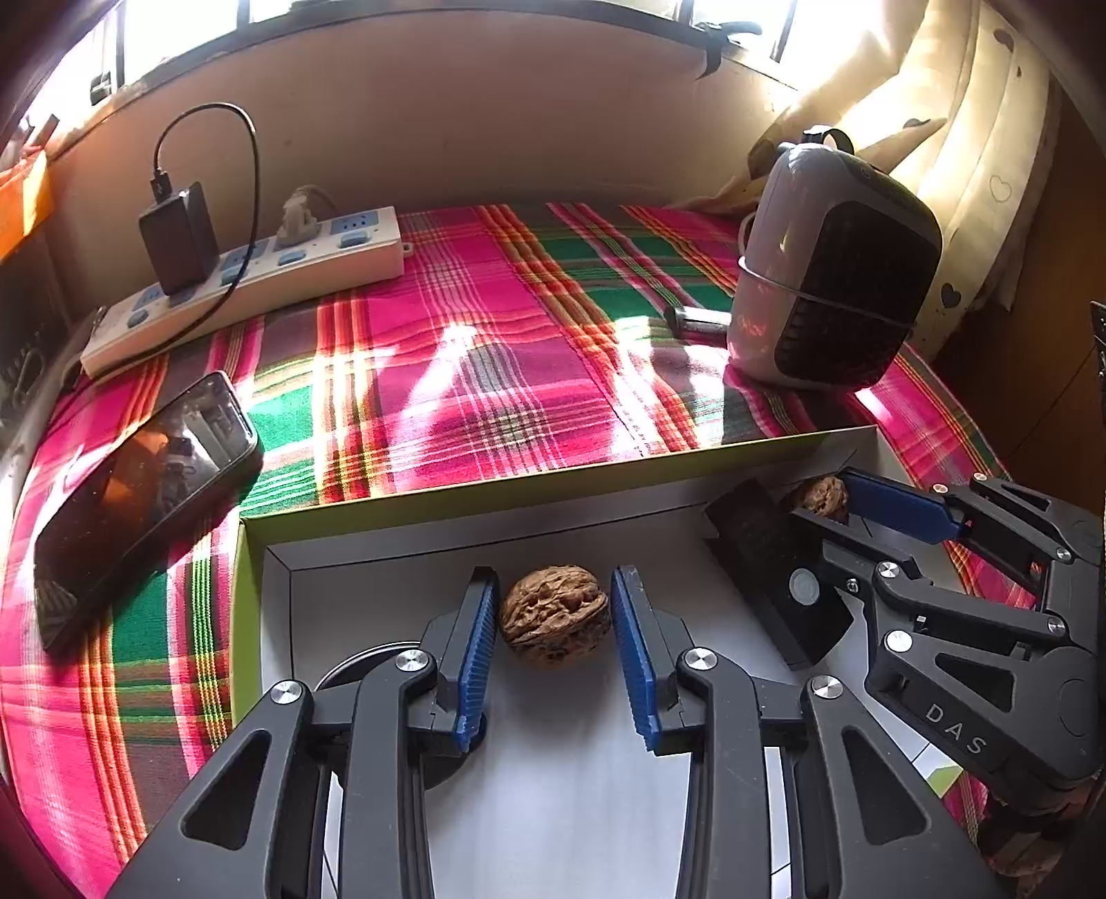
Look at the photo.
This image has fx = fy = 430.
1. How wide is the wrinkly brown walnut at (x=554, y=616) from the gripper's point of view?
Around 2.9 cm
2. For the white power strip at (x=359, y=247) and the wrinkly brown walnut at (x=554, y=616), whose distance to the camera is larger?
The white power strip
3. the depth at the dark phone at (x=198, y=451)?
Around 13.2 cm
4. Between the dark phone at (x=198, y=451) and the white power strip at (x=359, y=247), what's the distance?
Around 14.9 cm
